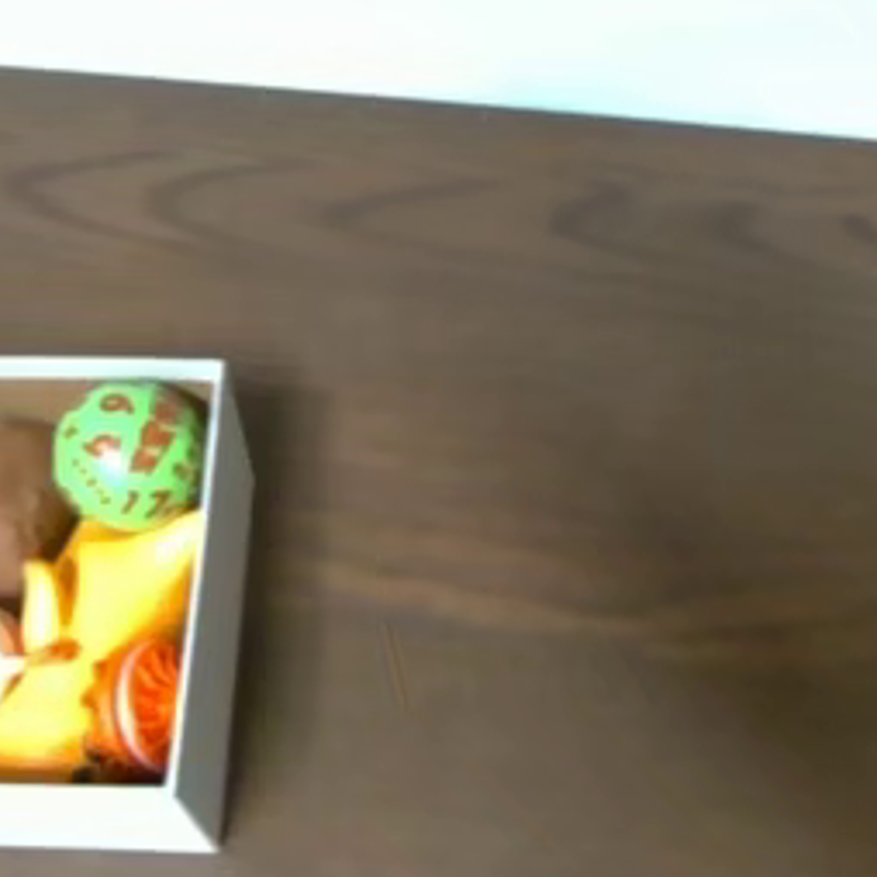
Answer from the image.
Tell me if the green ball is wider than 10 cm. Yes or no?

No.

For this image, determine the depth of the green ball. In cm, please. Tell me briefly.

That's 46.0 cm.

